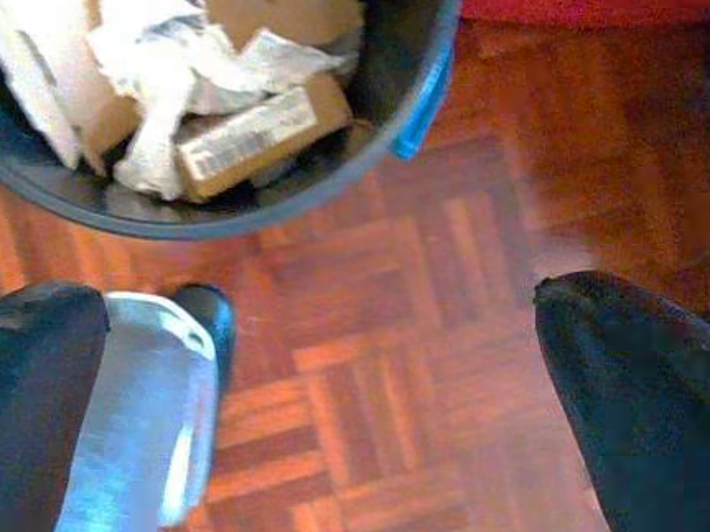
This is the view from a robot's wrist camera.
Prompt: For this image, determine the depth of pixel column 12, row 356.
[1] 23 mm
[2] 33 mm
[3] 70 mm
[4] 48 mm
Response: 3

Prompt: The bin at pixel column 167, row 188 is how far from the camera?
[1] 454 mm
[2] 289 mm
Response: 1

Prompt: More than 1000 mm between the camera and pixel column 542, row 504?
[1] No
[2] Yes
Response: 1

